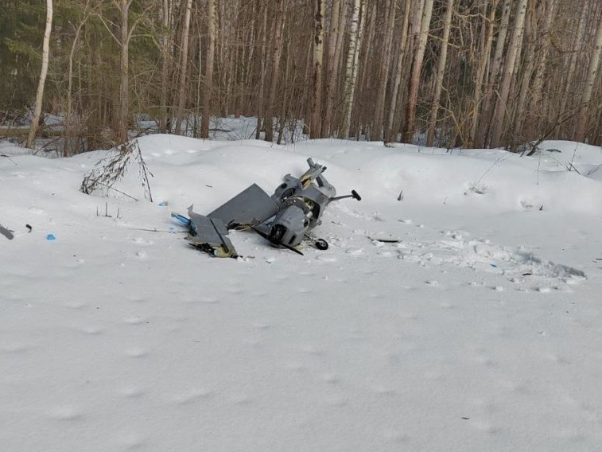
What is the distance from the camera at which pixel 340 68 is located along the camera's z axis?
51.2ft

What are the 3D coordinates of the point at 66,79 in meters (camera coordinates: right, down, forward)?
(-5.31, -3.32, 9.62)

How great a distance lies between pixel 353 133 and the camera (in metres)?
16.1

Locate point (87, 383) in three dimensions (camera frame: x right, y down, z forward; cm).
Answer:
(-89, 66, 178)

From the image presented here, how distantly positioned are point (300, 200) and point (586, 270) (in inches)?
103

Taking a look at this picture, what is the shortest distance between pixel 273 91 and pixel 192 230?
693cm

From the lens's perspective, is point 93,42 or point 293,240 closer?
point 293,240

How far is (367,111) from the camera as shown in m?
16.3

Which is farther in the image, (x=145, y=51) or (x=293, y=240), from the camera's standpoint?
(x=145, y=51)

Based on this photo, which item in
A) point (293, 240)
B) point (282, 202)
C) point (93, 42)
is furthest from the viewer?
point (93, 42)

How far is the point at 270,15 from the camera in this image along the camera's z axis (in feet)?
54.2

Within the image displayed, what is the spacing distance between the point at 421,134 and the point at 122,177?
14.6 meters

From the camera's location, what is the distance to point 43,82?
8643 mm

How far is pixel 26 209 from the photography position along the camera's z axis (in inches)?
146

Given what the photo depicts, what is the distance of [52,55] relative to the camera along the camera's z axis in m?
10.2

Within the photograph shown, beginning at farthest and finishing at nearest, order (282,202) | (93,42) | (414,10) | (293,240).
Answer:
(93,42) → (414,10) → (282,202) → (293,240)

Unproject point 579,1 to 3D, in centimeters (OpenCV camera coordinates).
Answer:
(1073, -866, 1627)

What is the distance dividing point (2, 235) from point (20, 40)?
992 cm

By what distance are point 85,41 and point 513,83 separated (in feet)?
35.7

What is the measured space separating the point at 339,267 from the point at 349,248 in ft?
1.79

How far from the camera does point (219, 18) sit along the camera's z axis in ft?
53.1

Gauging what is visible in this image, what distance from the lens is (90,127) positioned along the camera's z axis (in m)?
8.81

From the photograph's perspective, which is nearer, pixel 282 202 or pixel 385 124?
pixel 282 202
